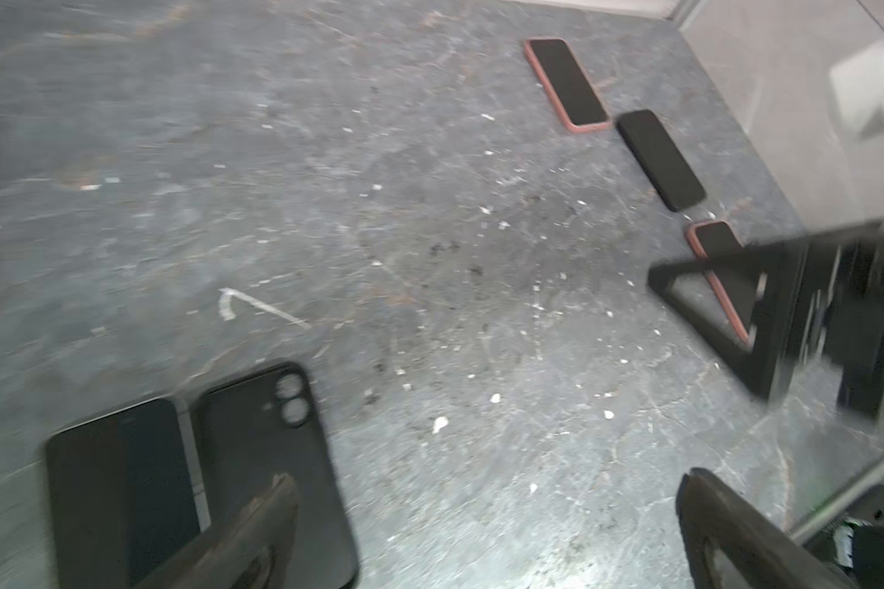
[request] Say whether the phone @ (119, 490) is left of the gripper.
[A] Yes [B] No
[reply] [A] Yes
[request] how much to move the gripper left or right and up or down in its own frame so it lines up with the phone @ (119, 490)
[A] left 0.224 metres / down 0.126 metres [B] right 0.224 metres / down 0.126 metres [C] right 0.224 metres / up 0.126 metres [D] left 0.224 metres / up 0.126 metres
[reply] [A] left 0.224 metres / down 0.126 metres
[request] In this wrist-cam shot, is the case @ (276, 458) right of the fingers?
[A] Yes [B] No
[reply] [B] No
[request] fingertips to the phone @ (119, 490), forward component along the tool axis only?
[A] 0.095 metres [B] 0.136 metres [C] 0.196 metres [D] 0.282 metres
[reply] [A] 0.095 metres
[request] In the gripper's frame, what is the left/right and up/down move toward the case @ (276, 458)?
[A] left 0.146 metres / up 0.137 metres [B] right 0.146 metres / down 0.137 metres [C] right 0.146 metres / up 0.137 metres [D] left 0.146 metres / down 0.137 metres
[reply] [D] left 0.146 metres / down 0.137 metres
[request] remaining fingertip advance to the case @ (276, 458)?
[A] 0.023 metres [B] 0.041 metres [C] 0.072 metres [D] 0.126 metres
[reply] [D] 0.126 metres
